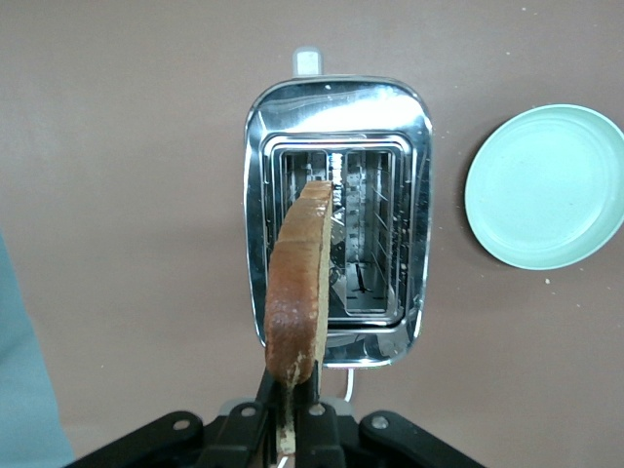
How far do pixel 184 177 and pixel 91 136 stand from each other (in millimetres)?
129

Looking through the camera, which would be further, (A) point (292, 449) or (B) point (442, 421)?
(B) point (442, 421)

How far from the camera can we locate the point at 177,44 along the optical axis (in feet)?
1.473

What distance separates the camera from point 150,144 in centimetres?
47.8

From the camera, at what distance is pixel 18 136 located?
1.576ft

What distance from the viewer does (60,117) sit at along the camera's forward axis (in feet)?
1.553

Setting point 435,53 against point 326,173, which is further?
point 435,53

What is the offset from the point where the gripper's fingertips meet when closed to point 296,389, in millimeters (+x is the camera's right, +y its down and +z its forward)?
(4, -8, -30)

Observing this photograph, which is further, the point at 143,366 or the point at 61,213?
the point at 143,366

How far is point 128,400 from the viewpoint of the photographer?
56.9 centimetres

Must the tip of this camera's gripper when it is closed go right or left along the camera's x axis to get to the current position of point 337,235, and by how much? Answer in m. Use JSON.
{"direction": "right", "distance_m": 0.029}

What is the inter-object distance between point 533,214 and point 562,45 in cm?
19.9

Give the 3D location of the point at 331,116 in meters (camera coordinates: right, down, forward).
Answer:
(0.012, -0.092, 0.286)

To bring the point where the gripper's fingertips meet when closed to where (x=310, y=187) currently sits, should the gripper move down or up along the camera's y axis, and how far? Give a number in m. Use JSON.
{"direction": "up", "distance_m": 0.091}

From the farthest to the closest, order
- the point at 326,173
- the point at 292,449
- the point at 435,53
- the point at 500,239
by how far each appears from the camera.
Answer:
the point at 500,239 > the point at 435,53 > the point at 326,173 > the point at 292,449

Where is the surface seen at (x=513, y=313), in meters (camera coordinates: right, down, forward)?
(0.271, 0.103, 0.515)

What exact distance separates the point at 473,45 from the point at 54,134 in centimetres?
52.9

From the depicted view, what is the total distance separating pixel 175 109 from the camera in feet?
1.531

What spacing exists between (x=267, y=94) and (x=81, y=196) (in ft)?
1.145

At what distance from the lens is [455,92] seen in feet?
1.480

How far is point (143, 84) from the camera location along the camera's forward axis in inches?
18.15

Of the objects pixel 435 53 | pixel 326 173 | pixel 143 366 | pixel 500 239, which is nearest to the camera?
pixel 326 173

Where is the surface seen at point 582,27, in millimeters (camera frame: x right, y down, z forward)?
(307, -241, 431)

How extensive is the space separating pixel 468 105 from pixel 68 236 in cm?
54.7

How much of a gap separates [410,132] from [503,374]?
1.378ft

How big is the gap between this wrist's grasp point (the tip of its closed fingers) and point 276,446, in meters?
0.034

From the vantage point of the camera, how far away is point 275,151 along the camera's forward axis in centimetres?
29.4
